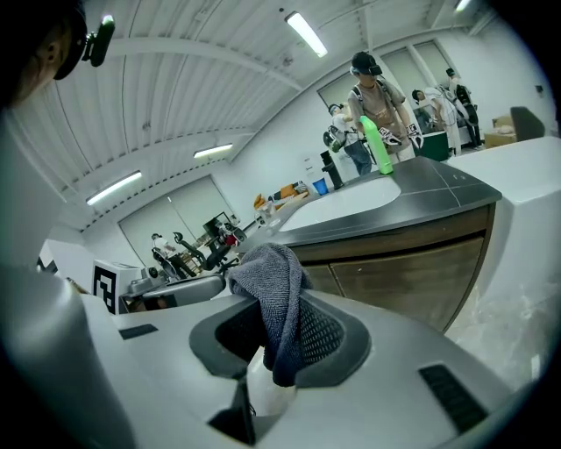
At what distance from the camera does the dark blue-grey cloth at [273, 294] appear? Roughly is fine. The distance between the lens and the dark blue-grey cloth at [273, 294] is 8 cm.
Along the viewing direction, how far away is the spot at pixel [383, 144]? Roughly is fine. The camera is separated from the spot at pixel [383, 144] by 37 cm.
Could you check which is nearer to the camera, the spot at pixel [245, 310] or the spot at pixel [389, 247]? Of the spot at pixel [245, 310] and the spot at pixel [389, 247], the lower depth value goes to the spot at pixel [245, 310].
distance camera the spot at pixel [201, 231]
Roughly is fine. Along the camera's viewing axis, the spot at pixel [201, 231] is 398 cm out.
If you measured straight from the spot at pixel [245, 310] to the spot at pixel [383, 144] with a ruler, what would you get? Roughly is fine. The direct distance between the spot at pixel [245, 310] and the spot at pixel [383, 144] works out to 60 cm.
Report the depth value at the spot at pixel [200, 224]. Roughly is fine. The distance from the camera to the spot at pixel [200, 224] is 399 cm.
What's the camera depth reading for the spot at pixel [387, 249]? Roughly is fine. The spot at pixel [387, 249] is at a depth of 23 cm.
